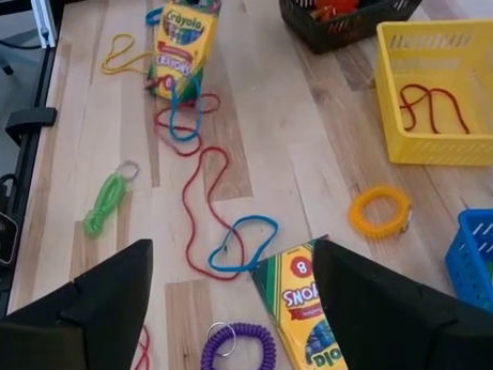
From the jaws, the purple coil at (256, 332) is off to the right as seen in the photo.
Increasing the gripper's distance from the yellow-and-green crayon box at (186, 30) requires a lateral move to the right.
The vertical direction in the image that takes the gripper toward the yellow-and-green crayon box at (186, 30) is up.
